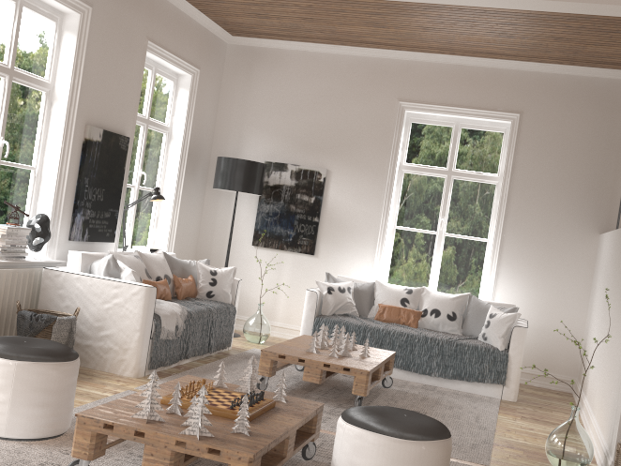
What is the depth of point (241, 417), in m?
3.466
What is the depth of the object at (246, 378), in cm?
431.6
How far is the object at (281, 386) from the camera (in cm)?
424.3
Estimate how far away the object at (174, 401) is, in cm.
366.9
